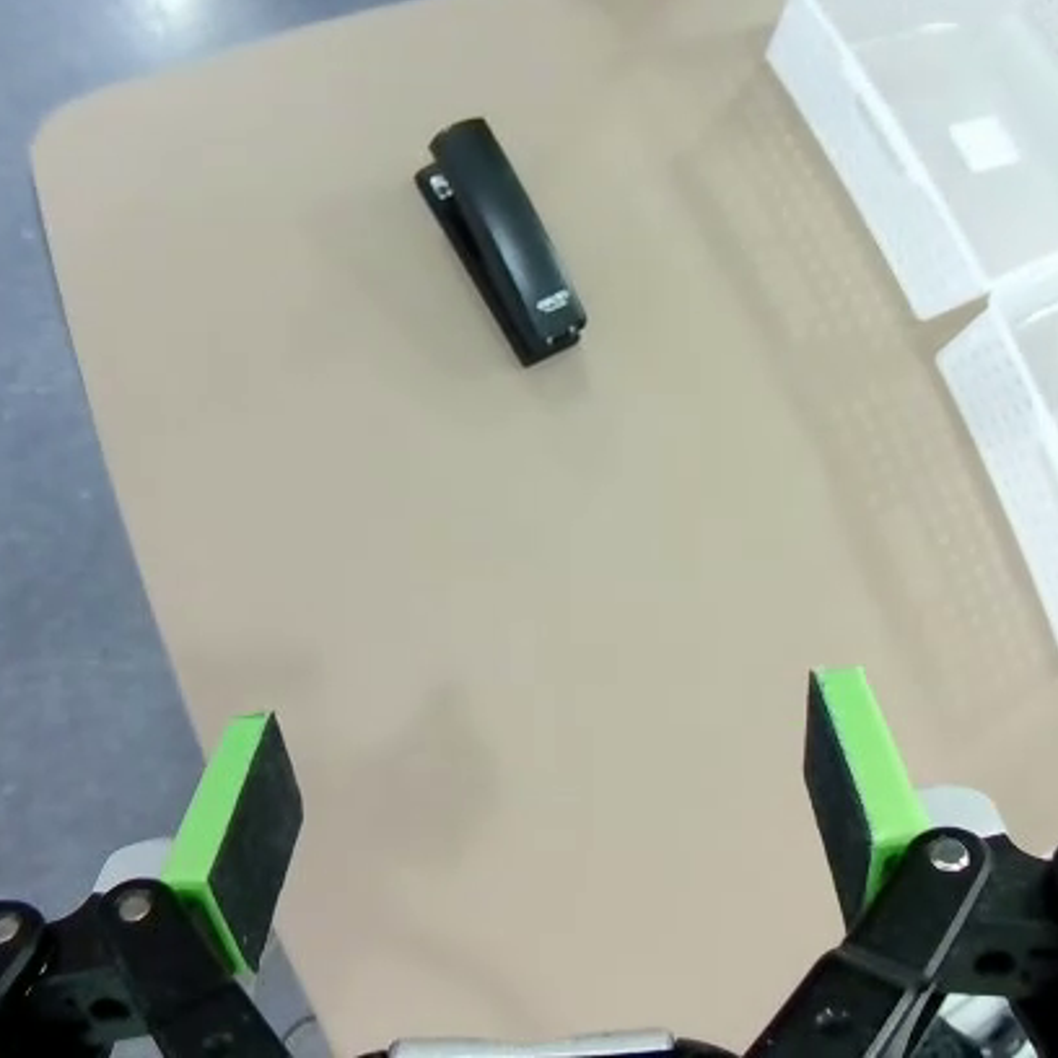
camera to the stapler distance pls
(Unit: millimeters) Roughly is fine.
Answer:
426
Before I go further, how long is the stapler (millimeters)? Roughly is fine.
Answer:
120
